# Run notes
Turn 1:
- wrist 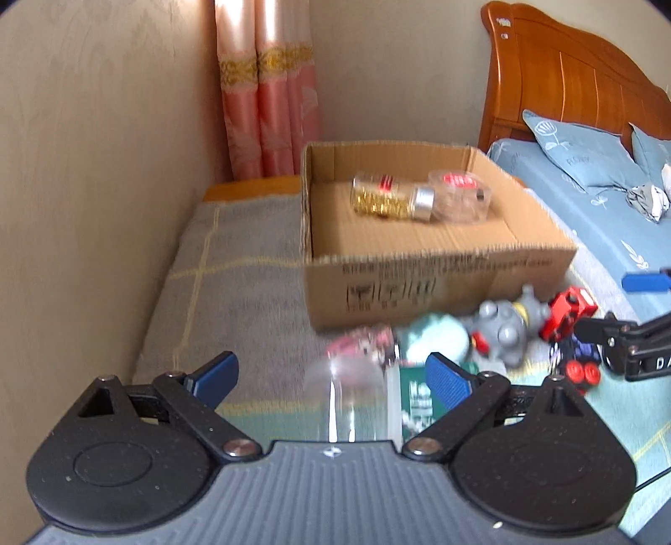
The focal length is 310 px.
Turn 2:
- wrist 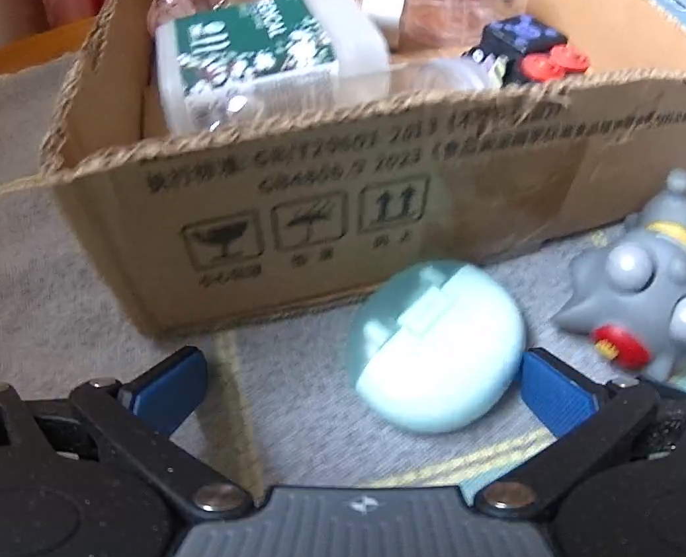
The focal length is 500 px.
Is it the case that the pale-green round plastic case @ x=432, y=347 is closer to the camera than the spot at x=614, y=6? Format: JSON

{"value": true}

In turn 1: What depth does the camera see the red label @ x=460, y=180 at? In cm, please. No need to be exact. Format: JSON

{"value_cm": 34}

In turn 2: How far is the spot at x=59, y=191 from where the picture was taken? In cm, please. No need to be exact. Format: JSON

{"value_cm": 10}

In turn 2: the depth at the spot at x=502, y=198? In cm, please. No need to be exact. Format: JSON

{"value_cm": 15}

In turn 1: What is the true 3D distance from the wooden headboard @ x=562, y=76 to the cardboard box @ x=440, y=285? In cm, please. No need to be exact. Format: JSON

{"value_cm": 139}

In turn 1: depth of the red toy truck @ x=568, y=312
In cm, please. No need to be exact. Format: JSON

{"value_cm": 21}

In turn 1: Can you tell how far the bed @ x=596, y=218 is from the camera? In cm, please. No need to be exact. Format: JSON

{"value_cm": 62}

